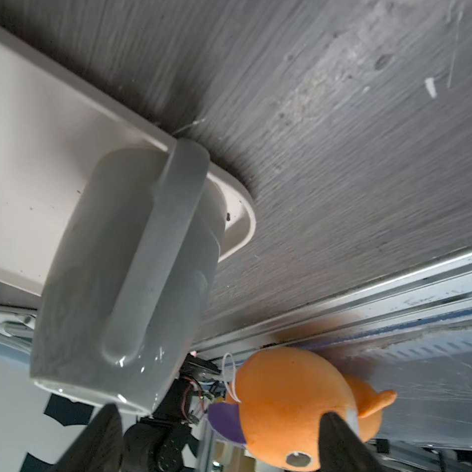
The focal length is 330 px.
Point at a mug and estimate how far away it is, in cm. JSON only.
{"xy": [109, 365], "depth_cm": 12.4}
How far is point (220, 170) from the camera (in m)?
0.160
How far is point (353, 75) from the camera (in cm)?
12.2
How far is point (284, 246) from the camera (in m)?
0.217
